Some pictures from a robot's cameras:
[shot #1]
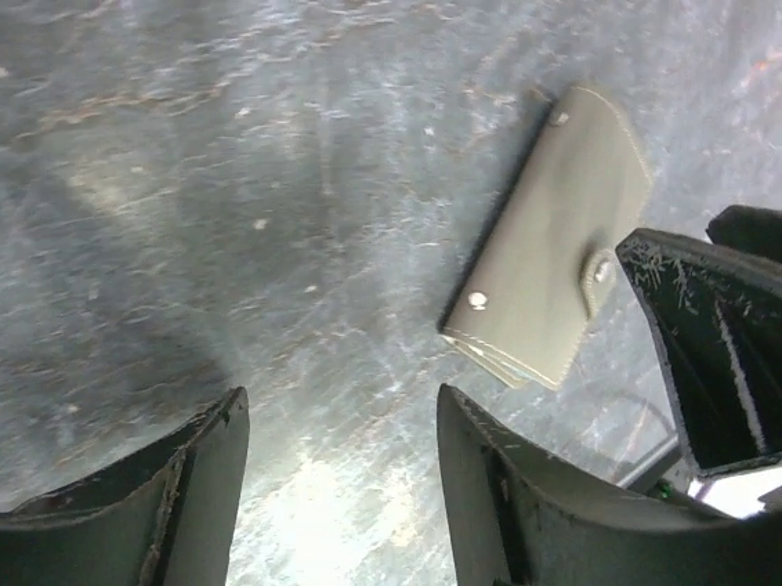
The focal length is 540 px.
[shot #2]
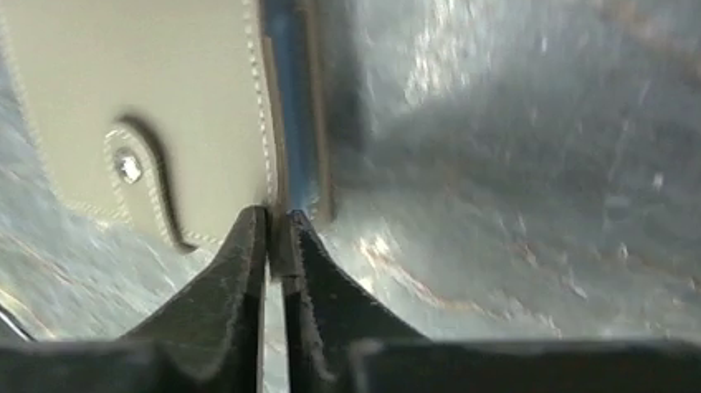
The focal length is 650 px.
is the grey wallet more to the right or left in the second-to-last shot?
Right.
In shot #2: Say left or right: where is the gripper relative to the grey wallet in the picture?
Right.
